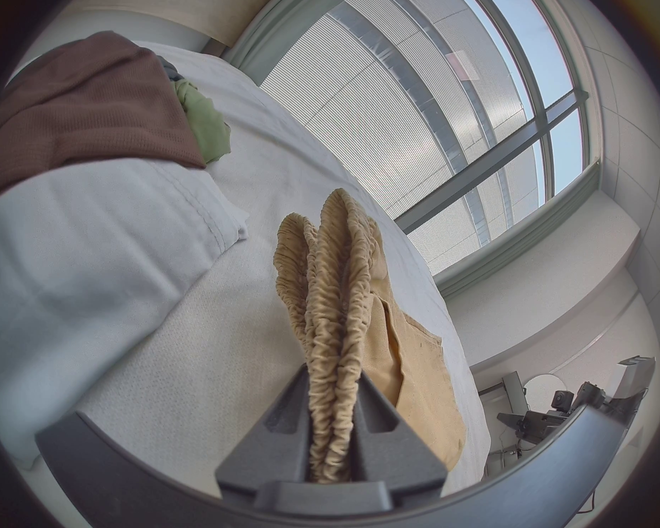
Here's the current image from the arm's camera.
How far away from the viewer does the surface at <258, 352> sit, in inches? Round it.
4 inches or so.

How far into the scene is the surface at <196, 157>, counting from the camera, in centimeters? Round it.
Roughly 12 centimeters.

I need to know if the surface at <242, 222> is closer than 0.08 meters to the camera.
No

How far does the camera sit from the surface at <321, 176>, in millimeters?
Its depth is about 445 millimeters.

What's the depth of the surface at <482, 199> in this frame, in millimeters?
The surface at <482, 199> sits about 1207 millimeters away.

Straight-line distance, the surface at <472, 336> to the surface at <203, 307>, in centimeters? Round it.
About 217 centimeters, straight-line.

